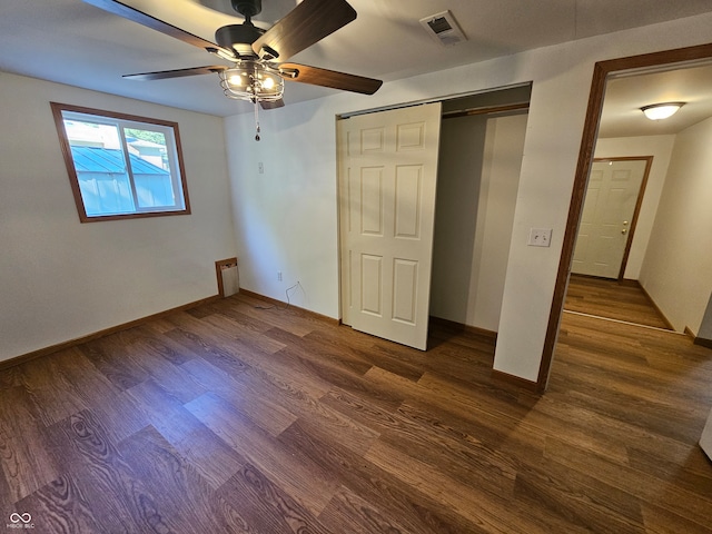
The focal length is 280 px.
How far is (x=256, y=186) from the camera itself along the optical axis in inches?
132

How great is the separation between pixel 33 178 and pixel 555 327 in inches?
162

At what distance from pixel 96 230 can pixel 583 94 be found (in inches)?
154

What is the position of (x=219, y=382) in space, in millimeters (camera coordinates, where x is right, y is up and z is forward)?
(-1046, -884, 2164)

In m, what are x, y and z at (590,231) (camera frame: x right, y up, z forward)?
(3.75, 0.56, 4.51)

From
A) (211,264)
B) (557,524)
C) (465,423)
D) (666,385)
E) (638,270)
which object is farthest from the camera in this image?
(638,270)

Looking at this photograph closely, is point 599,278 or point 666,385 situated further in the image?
point 599,278

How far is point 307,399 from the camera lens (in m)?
1.97

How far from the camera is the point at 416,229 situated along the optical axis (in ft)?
7.72

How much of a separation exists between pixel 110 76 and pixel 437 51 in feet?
7.86

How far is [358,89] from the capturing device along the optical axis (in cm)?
154

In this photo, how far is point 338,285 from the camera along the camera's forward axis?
2.95m

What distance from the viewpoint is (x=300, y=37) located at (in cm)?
105

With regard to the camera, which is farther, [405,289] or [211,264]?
[211,264]

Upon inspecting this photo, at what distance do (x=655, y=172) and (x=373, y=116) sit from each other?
4.31 metres

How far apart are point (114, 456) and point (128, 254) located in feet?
6.62

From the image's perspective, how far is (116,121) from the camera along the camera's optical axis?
8.86 feet

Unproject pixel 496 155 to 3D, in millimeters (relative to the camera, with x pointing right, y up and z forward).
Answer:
(1222, 971, 2449)

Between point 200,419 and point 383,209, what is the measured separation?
2.05 m

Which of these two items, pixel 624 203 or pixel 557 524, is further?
pixel 624 203

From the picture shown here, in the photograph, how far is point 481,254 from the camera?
270 cm

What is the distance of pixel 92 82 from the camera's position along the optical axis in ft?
7.50

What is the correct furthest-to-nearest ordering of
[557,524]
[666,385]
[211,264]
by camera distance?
[211,264]
[666,385]
[557,524]
